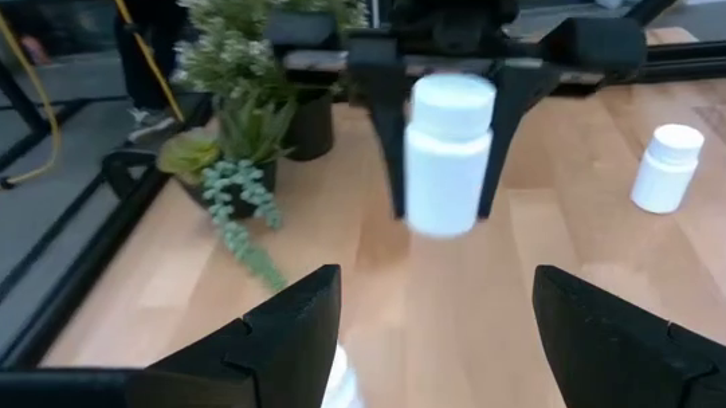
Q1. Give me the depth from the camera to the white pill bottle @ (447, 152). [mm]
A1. 192 millimetres.

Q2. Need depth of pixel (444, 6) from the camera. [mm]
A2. 211 millimetres.

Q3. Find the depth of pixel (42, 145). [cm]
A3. 249.9 centimetres.

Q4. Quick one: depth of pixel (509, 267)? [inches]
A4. 14.0 inches.

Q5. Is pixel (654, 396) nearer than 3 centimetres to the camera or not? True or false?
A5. False.

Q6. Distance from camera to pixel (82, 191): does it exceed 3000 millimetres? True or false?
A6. False.

